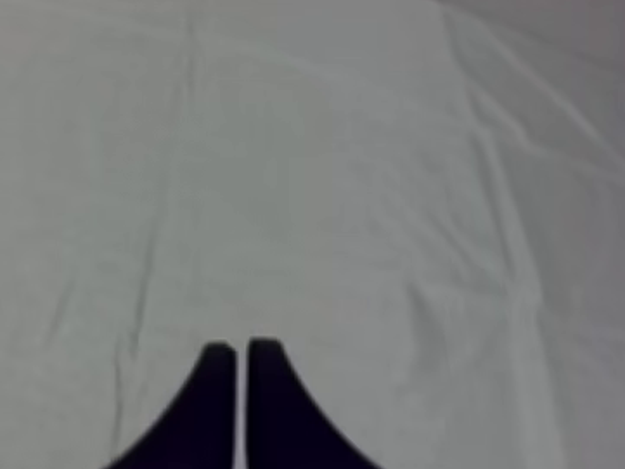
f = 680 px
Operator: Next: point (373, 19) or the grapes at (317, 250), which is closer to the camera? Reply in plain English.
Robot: The camera can't see the grapes from here.
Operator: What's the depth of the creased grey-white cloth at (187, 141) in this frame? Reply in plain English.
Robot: Estimated at 15.3 inches.
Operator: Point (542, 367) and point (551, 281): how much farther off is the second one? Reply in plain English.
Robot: About 2.1 inches further away.
